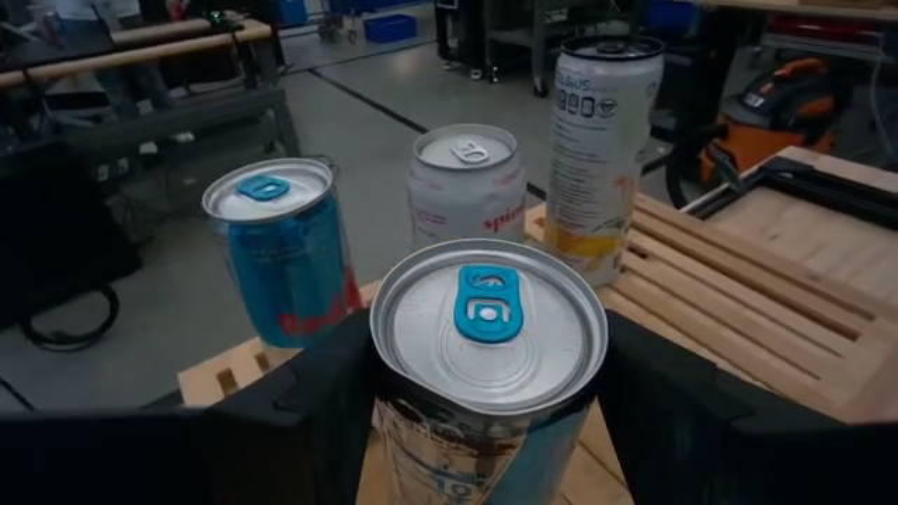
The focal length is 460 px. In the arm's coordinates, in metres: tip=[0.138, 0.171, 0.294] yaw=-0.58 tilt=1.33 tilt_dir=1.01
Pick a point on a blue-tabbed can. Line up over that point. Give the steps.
Blue-tabbed can: at (488, 330)
Going straight down, the gripper lands at: (493, 336)
Error right in the picture ≈ -0.002 m
Error up in the picture ≈ -0.013 m
Picture right, in the arm's axes = (cos(yaw), sin(yaw)) = (cos(-0.58), sin(-0.58)) = (0.836, -0.548)
Picture up, in the arm's axes = (-sin(yaw), cos(yaw)) = (0.548, 0.836)
Move = error right * picture right + error up * picture up = -0.002 * (0.836, -0.548) + (-0.013) * (0.548, 0.836) = (-0.009, -0.010) m
New position = tip + move = (0.138, 0.171) + (-0.009, -0.010) = (0.129, 0.161) m
Distance to move = sqrt((-0.009)^2 + (-0.010)^2) = 0.013 m
Already lined up (within 0.02 m)? 0.013 < 0.02, so yes
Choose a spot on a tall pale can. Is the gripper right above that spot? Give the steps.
Tall pale can: at (604, 140)
Going straight down, the gripper lands at: (493, 336)
Error right in the picture ≈ 0.071 m
Error up in the picture ≈ 0.163 m
Picture right, in the arm's axes = (cos(yaw), sin(yaw)) = (cos(-0.58), sin(-0.58)) = (0.836, -0.548)
Picture up, in the arm's axes = (-sin(yaw), cos(yaw)) = (0.548, 0.836)
Move = error right * picture right + error up * picture up = 0.071 * (0.836, -0.548) + 0.163 * (0.548, 0.836) = (0.149, 0.097) m
New position = tip + move = (0.138, 0.171) + (0.149, 0.097) = (0.287, 0.268) m
Distance to move = sqrt(0.149^2 + 0.097^2) = 0.178 m
Lined up (within 0.02 m)? 0.178 >= 0.02, so no
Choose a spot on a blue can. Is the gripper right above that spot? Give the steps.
Blue can: at (281, 253)
Going straight down, the gripper lands at: (493, 336)
Error right in the picture ≈ -0.077 m
Error up in the picture ≈ 0.064 m
Picture right, in the arm's axes = (cos(yaw), sin(yaw)) = (cos(-0.58), sin(-0.58)) = (0.836, -0.548)
Picture up, in the arm's axes = (-sin(yaw), cos(yaw)) = (0.548, 0.836)
Move = error right * picture right + error up * picture up = -0.077 * (0.836, -0.548) + 0.064 * (0.548, 0.836) = (-0.029, 0.096) m
New position = tip + move = (0.138, 0.171) + (-0.029, 0.096) = (0.109, 0.267) m
Distance to move = sqrt((-0.029)^2 + 0.096^2) = 0.100 m
Lined up (within 0.02 m)? 0.100 >= 0.02, so no
